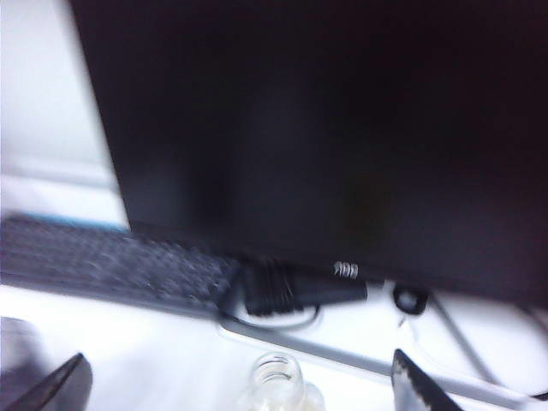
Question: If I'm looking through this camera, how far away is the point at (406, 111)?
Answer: 29.1 centimetres

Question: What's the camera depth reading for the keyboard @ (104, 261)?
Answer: 53.1 centimetres

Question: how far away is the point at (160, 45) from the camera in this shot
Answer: 32.9 centimetres

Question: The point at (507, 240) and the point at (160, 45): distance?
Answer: 32.9 centimetres

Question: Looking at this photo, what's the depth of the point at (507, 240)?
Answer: 32.0 centimetres

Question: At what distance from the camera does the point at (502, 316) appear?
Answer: 45.7 centimetres

